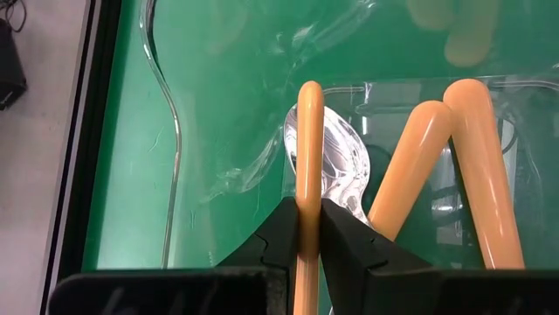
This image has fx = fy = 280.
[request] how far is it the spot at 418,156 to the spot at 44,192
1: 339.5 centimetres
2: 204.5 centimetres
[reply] 2
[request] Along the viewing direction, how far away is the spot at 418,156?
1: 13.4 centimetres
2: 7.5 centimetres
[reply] 1
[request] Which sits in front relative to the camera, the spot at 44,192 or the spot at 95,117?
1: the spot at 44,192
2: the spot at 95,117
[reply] 2
